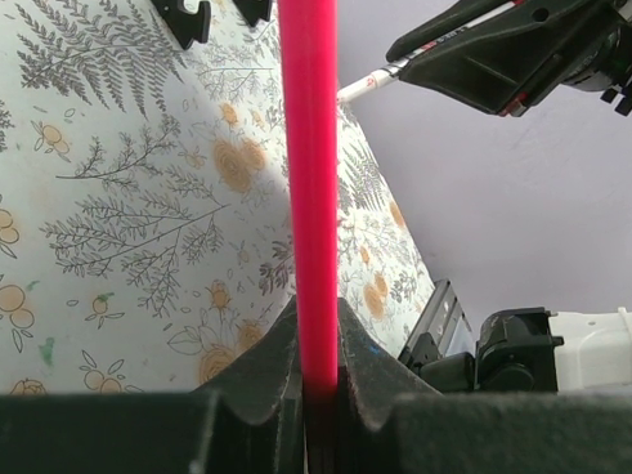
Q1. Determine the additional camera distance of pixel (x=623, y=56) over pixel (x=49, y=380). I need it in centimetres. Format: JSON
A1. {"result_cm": 12.9}

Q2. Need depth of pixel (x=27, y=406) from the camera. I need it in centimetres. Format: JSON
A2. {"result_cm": 3.3}

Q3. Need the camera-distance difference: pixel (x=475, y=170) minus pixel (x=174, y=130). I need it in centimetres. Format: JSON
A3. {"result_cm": 38.7}

